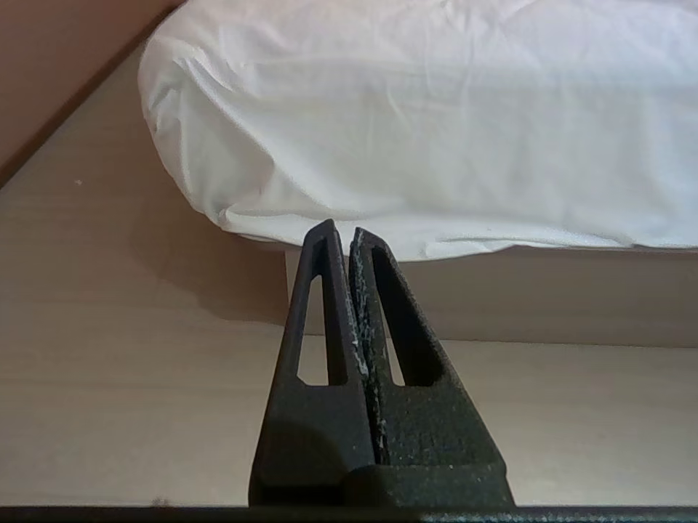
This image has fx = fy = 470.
### Report the depth value at the point at x=684, y=365. A rough figure will do. Tell me briefly.
Looks like 96 cm.

### how far behind the point at x=305, y=176, depth-wise, is the point at x=133, y=299? A rough figure will do. Tell me briefly.
36 cm.

### Estimate the real-world distance between the point at x=305, y=176 and the point at x=684, y=365. A rough figure will do. Answer in a sentence.
It's about 85 cm.

